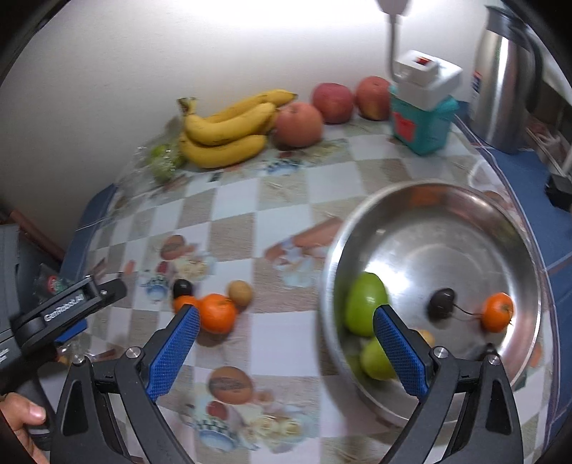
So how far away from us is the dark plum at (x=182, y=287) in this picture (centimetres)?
22.4

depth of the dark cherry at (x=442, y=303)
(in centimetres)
14.4

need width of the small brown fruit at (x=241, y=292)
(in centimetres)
2.8

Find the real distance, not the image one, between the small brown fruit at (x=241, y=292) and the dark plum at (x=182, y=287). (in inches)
3.1

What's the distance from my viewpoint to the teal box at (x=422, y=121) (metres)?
0.199

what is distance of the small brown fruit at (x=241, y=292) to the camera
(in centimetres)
20.1

